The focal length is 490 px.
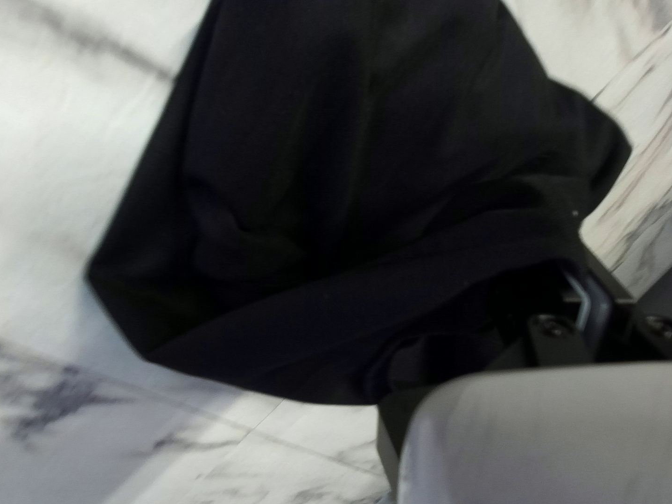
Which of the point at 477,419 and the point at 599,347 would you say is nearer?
the point at 477,419

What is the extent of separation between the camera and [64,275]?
0.730ft

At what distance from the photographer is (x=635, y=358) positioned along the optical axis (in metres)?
0.11

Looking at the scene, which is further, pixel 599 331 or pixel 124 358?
pixel 124 358

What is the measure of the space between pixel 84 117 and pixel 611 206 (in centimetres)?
48.1

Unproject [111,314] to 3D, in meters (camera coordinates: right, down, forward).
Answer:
(-0.107, 0.030, 0.235)

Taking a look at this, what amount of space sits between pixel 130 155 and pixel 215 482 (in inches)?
10.91

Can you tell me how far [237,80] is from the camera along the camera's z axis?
204mm

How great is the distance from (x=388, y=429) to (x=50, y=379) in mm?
216

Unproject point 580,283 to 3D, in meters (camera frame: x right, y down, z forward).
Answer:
(0.063, 0.008, 0.127)

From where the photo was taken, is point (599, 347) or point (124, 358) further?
point (124, 358)

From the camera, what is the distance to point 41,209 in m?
0.20

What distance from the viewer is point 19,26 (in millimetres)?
166

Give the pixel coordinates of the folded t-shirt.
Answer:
(328, 214)

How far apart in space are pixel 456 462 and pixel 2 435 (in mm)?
269

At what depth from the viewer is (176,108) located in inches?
8.17

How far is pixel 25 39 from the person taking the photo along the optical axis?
169 millimetres

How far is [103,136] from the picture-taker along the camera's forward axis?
199 mm
